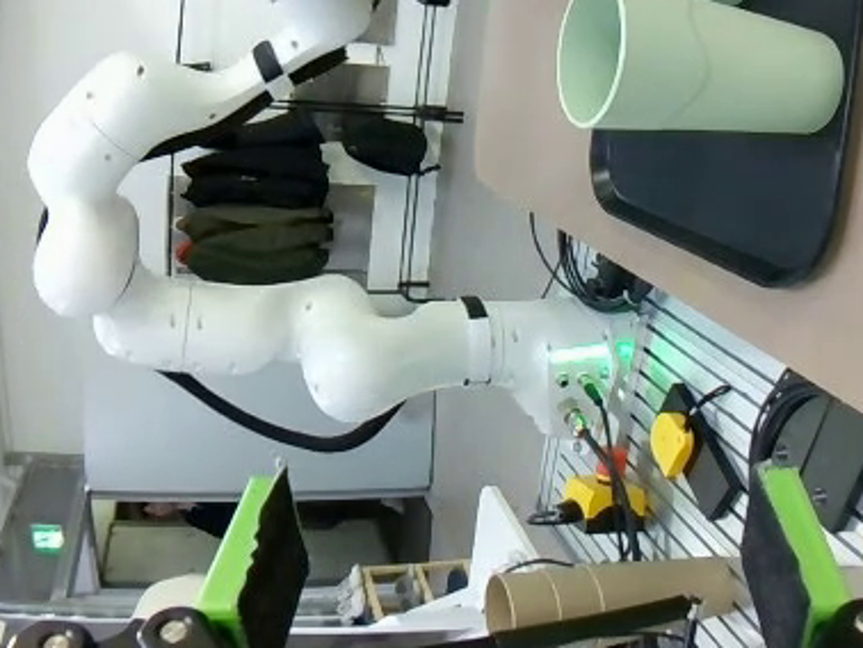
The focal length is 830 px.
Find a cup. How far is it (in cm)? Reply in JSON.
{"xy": [651, 55], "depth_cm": 41.4}
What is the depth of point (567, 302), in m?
1.042
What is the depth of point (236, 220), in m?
3.974
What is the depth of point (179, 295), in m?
0.936
